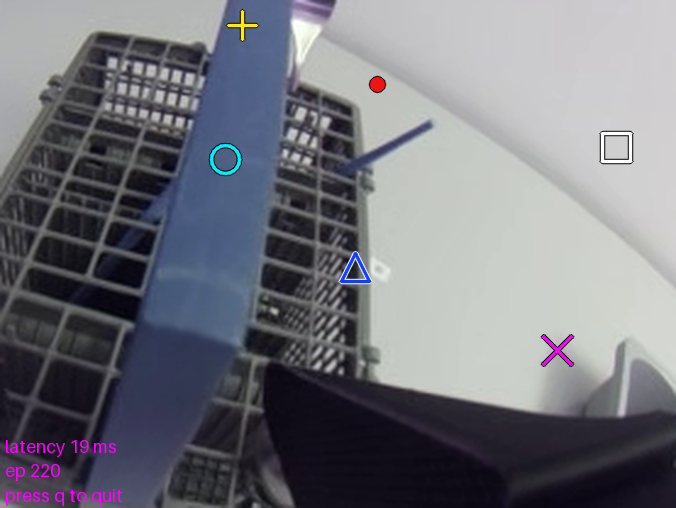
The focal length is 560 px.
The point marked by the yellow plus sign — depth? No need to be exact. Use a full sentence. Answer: In this image, the depth of the point marked by the yellow plus sign is roughly 0.13m.
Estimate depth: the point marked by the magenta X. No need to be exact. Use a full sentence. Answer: As far as I can tell, the point marked by the magenta X is 0.43m from the camera.
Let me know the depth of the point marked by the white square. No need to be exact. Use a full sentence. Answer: From the viewpoint of this photo, the point marked by the white square is 0.55m away.
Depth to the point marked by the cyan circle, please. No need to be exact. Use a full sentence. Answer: From the viewpoint of this photo, the point marked by the cyan circle is 0.10m away.
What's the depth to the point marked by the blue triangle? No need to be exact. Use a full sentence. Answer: In camera coordinates, the point marked by the blue triangle has a depth of 0.22m.
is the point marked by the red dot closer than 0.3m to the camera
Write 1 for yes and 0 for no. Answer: 0
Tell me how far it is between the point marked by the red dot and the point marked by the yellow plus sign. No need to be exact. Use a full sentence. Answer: A straight line from the point marked by the red dot to the point marked by the yellow plus sign would be 0.45m long.
